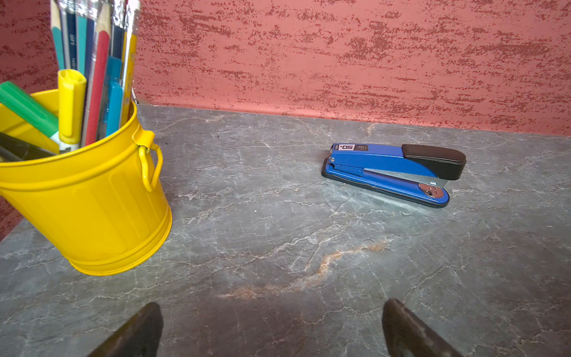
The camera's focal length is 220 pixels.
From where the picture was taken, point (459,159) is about 25.8 centimetres away.
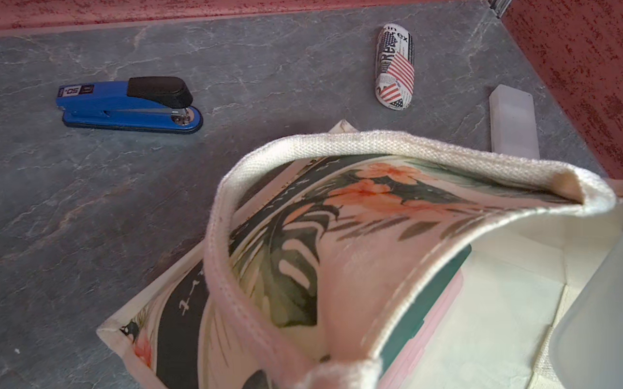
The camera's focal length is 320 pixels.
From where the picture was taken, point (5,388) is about 30.2 centimetres away.
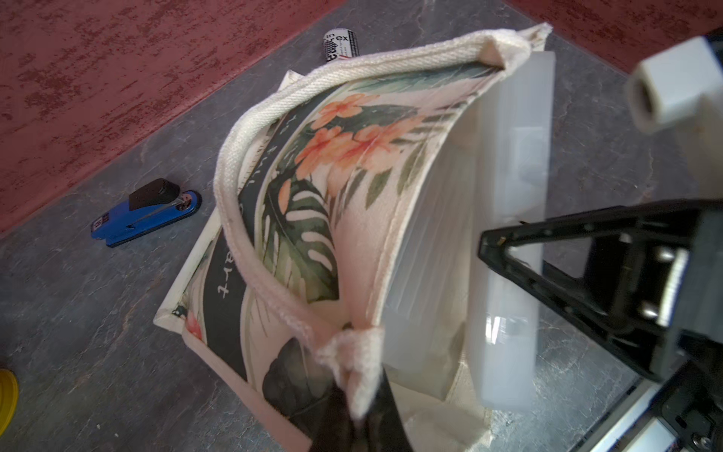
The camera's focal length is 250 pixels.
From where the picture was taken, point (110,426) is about 31.9 centimetres away.
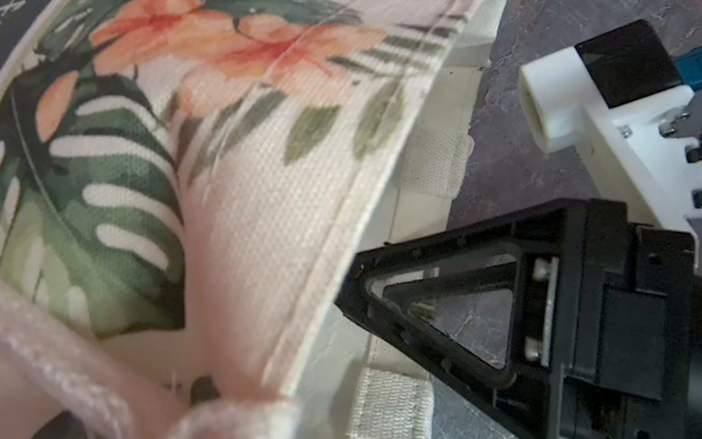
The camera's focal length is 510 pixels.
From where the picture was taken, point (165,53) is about 11.6 centimetres away.
